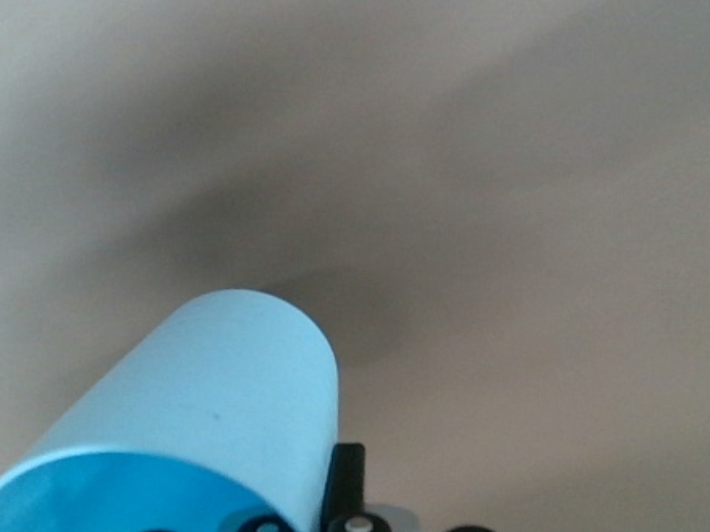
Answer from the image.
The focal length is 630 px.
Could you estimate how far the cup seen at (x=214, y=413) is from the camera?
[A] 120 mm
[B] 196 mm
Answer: [A] 120 mm
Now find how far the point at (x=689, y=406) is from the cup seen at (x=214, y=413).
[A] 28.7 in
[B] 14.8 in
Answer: [B] 14.8 in
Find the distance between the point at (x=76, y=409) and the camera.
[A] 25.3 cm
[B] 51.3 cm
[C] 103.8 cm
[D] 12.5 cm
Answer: [D] 12.5 cm
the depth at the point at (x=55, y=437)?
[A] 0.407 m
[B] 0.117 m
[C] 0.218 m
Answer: [B] 0.117 m
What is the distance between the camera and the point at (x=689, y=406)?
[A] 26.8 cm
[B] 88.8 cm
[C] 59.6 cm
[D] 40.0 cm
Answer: [D] 40.0 cm
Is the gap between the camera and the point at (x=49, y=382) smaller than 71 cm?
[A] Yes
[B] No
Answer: [A] Yes
